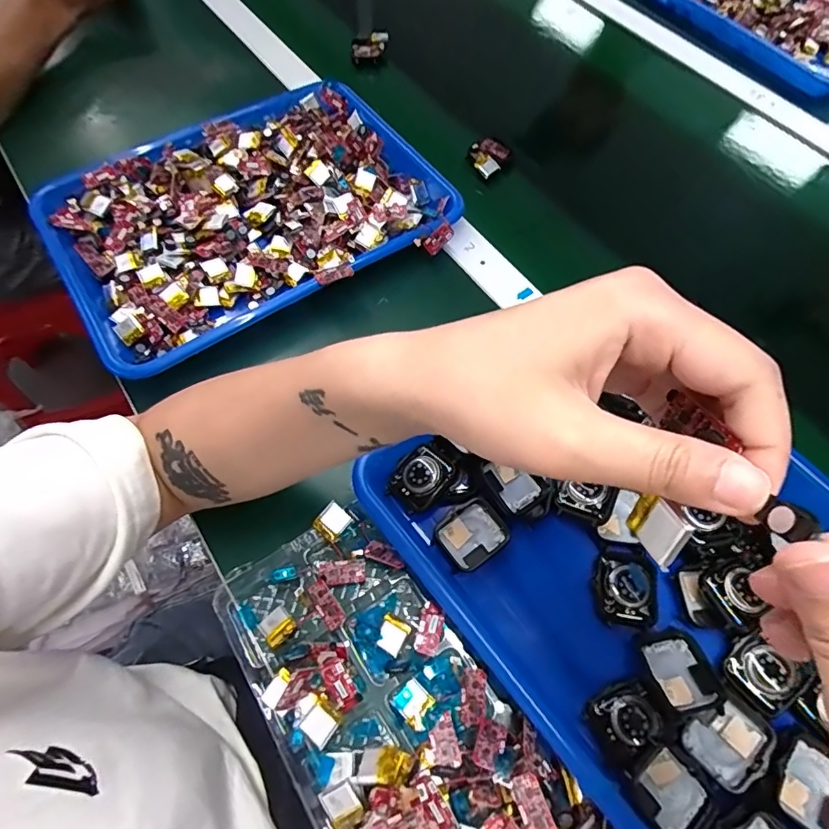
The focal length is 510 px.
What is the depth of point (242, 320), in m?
0.44
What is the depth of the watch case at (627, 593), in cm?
30.7
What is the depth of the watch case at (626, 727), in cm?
27.4
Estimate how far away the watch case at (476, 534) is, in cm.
32.2
